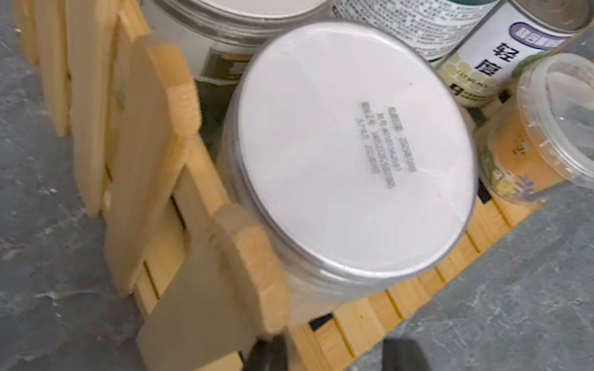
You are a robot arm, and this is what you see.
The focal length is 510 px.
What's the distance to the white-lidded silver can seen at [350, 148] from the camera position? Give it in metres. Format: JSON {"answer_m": 0.142}
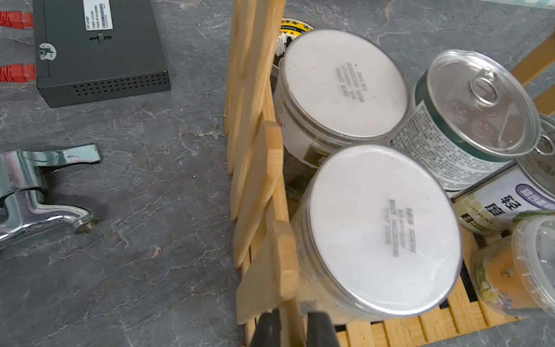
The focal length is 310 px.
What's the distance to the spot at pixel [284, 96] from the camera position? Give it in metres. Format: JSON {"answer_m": 0.179}
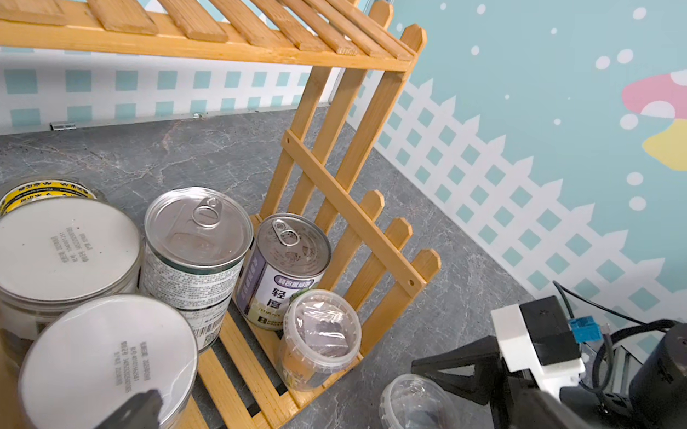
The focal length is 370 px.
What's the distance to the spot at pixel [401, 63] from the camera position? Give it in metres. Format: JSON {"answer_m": 0.273}
